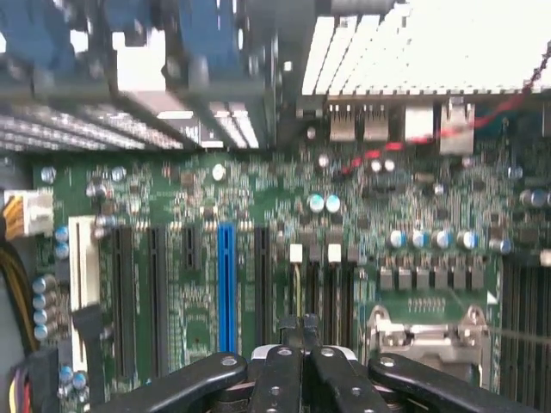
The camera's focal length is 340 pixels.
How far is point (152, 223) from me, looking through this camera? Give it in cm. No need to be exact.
~20 cm
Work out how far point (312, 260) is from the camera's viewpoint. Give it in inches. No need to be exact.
~7 in
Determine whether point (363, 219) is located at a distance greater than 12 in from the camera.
no
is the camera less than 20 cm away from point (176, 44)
yes
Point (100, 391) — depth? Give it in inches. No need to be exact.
~8 in
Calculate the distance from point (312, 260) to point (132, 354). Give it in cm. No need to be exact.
~12 cm
